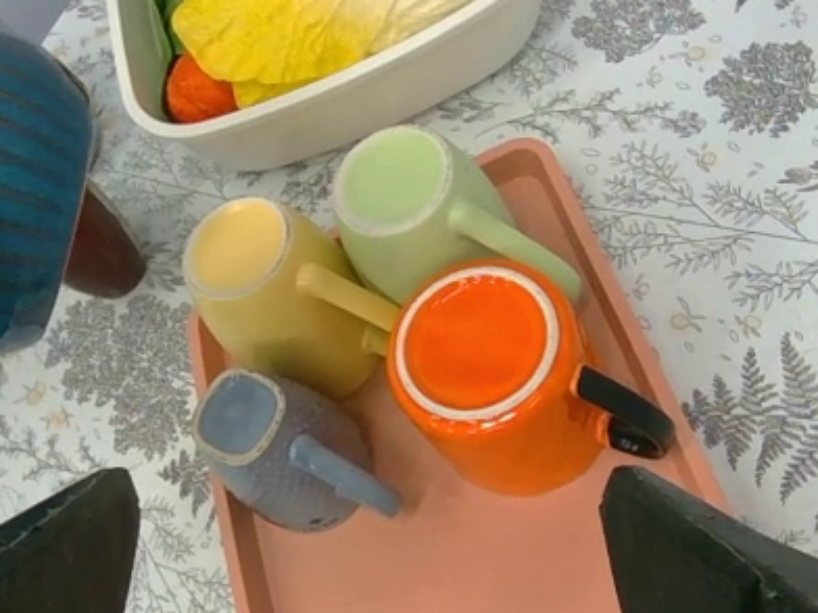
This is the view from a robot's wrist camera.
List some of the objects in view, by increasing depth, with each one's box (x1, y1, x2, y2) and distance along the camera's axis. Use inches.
orange mug: [369, 259, 674, 496], 14.6 in
light green mug: [334, 125, 582, 304], 15.5 in
gray mug: [192, 369, 401, 532], 15.6 in
yellow mug: [184, 198, 386, 398], 16.1 in
brown bottle: [65, 181, 146, 298], 21.9 in

